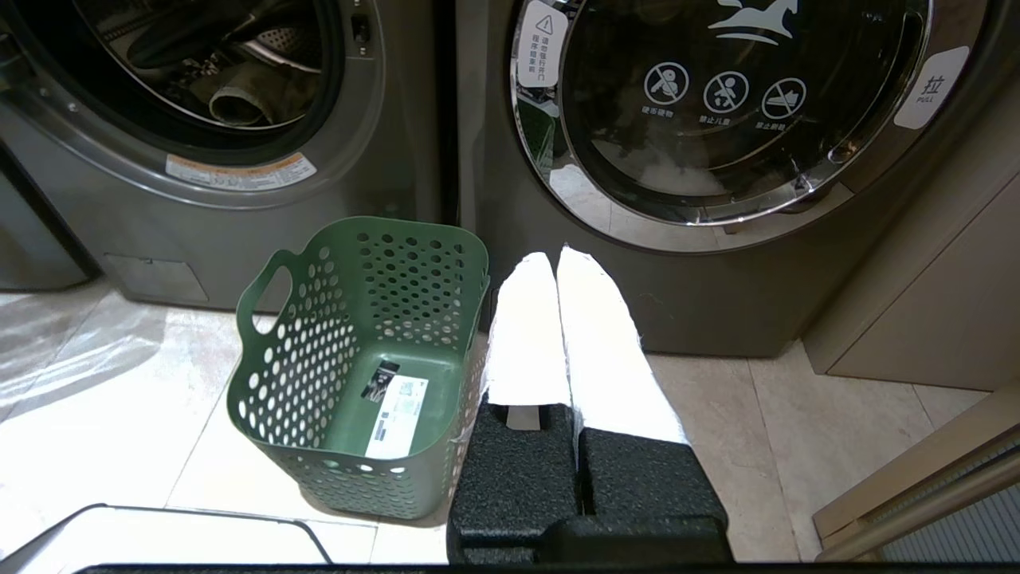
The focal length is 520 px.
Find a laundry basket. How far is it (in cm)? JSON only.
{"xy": [348, 403], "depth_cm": 91.3}
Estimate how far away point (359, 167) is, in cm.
78.0
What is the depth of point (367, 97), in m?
0.722
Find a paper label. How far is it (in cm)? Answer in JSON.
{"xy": [274, 176], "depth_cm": 80.5}
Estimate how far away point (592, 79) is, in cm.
63.9
